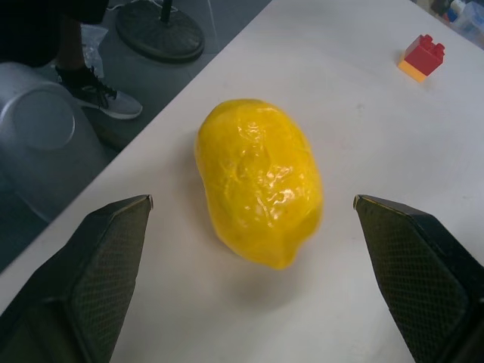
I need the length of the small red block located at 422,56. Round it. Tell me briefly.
close to 4 cm
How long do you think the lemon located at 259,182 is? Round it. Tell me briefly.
Estimated 7 cm.
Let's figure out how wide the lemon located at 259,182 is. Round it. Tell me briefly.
It measures about 5 cm.
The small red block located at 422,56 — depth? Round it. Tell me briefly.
The small red block located at 422,56 sits about 30 cm away.
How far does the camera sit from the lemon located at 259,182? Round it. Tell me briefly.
The lemon located at 259,182 sits about 11 cm away.
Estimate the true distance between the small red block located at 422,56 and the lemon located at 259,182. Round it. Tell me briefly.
Estimated: 29 cm.
